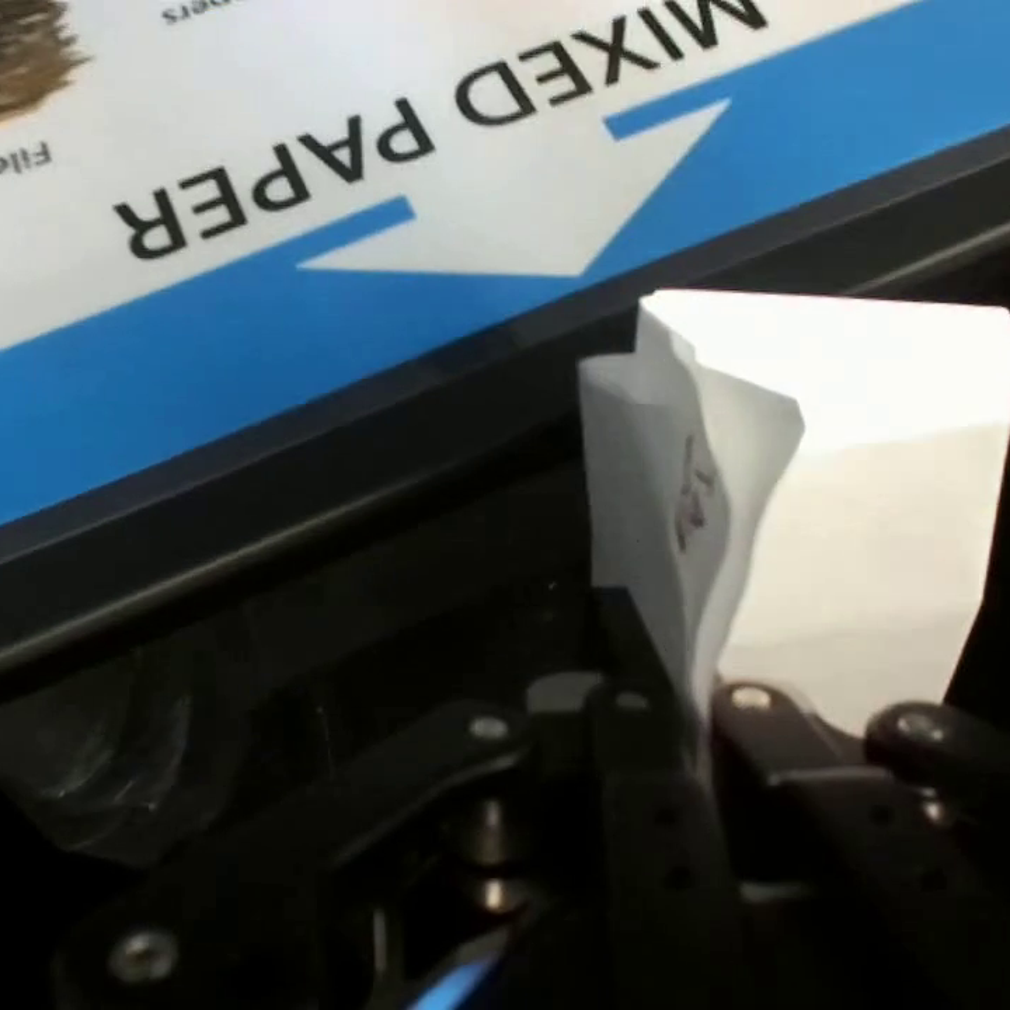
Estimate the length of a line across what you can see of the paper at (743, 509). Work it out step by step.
Physical size ≈ 5.6 cm
Endpoints: (592, 501), (993, 524)
Apparent size = √((993 − 592)² + (524 − 501)²) = 402 px
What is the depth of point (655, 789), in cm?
10.1
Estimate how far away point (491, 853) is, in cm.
12.2
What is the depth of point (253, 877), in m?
0.094
